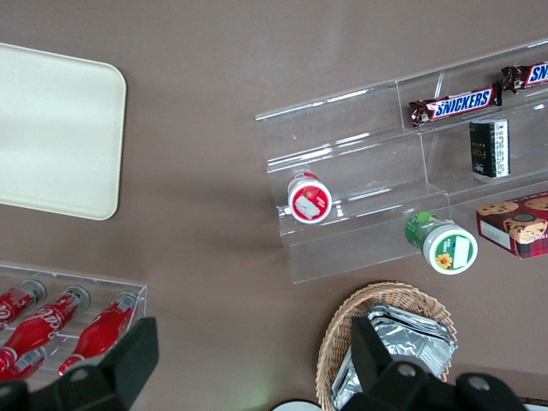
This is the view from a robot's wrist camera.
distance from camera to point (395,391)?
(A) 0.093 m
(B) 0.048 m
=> (A) 0.093 m
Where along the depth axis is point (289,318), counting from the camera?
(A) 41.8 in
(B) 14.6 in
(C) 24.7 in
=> (C) 24.7 in
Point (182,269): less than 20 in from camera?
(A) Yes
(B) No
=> (B) No
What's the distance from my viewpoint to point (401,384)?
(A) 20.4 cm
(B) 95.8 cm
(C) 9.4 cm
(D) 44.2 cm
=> (C) 9.4 cm
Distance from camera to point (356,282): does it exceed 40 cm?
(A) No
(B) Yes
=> (B) Yes
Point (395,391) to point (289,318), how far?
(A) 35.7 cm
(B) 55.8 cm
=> (B) 55.8 cm
